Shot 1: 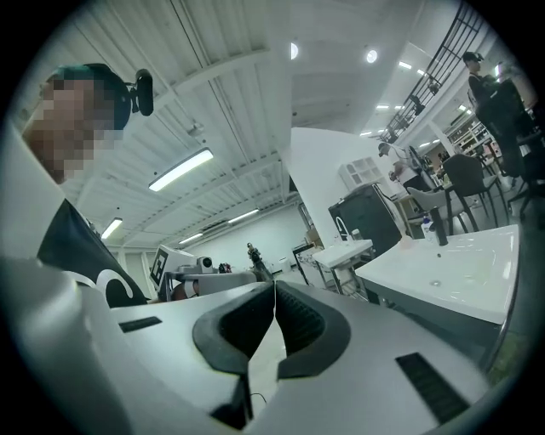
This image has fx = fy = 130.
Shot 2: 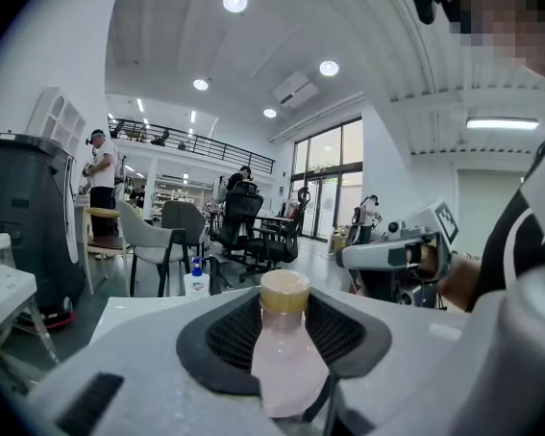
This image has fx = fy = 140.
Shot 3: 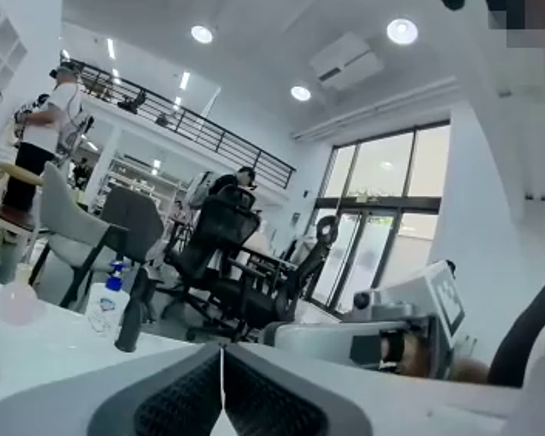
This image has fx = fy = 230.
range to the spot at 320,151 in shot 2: 542 cm
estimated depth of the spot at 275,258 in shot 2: 145 cm
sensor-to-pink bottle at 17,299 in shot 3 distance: 24 cm
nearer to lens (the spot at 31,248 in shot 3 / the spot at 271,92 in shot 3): the spot at 31,248 in shot 3
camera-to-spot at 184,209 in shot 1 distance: 310 cm
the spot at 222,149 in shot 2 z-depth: 603 cm
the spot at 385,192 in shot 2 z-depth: 305 cm
